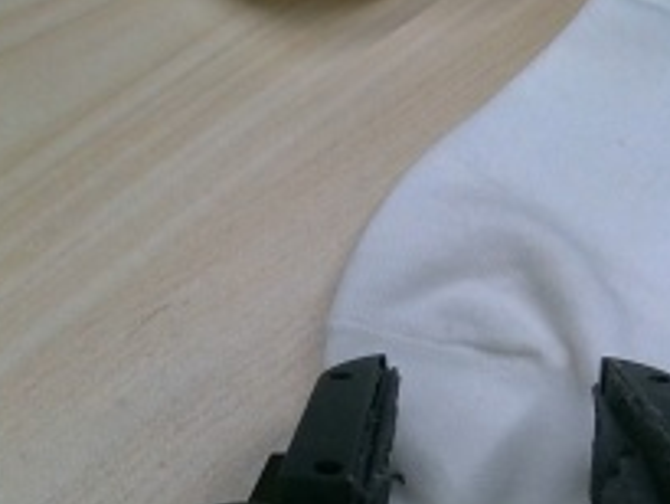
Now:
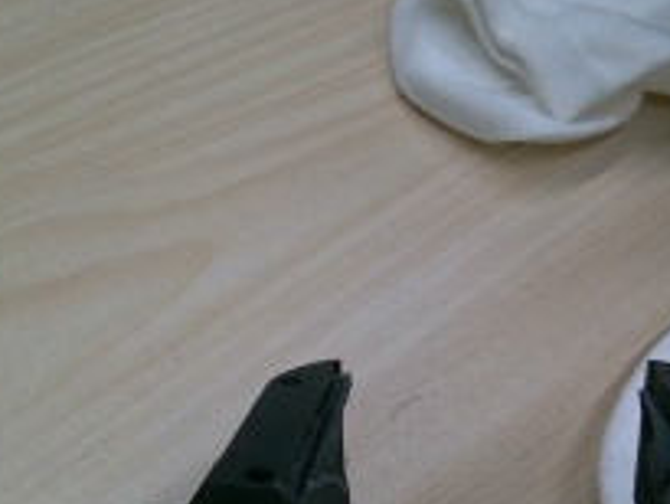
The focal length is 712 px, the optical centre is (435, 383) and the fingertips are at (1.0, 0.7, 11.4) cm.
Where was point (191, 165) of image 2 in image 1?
out of view
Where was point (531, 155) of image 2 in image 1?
[326, 5]
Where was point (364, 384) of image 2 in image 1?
[99, 299]
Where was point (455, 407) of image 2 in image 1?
[212, 315]
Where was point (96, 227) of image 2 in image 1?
out of view
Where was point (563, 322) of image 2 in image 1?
[355, 197]
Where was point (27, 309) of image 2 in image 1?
out of view
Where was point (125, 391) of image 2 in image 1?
out of view
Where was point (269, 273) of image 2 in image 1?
out of view
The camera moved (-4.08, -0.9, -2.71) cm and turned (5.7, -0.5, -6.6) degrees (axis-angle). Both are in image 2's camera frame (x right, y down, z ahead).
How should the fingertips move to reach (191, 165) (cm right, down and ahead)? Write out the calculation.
Same point in image 1: out of view, so can't triangulate
Depth ≈ 17.6 cm
Right of the camera = (x - centre x) · depth / focal length = (191 - 435) · 17.6 / 712 = -6.0 cm
Down from the camera = (y - centre y) · depth / focal length = (165 - 383) · 17.6 / 712 = -5.4 cm
From the fingertips = (right, down, depth) - fingertips = (-6.0, -5.4, 17.6) - (1.0, 0.7, 11.4) = (-7.0, -6.1, 6.2) cm
If I closed now, would that point be between the fingertips? no
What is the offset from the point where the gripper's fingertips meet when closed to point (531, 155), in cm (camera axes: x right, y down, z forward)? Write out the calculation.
Same point in image 1: (326, 5)
Lens distortion: small
With the camera's turn undone = (326, 5) rotated by (-5.7, 0.5, 6.6) degrees = (375, 83)
Parallax in x = 375 - 531 = -156 px
Pixels from centre = 375 - 435 = -60 px
Depth = (focal length · move right - pixels from centre · move ahead) / parallax = (712 · (-4.08) - (-60) · (-2.71)) / (-156) = (-2904.96 - 162.6) / (-156) = -3067.56 / (-156) = 19.7 cm
Right of the camera = (x - centre x) · depth / focal length = (531 - 435) · 19.7 / 712 = 2.7 cm
Down from the camera = (y - centre y) · depth / focal length = (155 - 383) · 19.7 / 712 = -6.3 cm
From the fingertips = (right, down, depth) - fingertips = (2.7, -6.3, 19.7) - (1.0, 0.7, 11.4) = (1.7, -7.0, 8.3) cm
If I closed now, would that point be between the fingertips? no
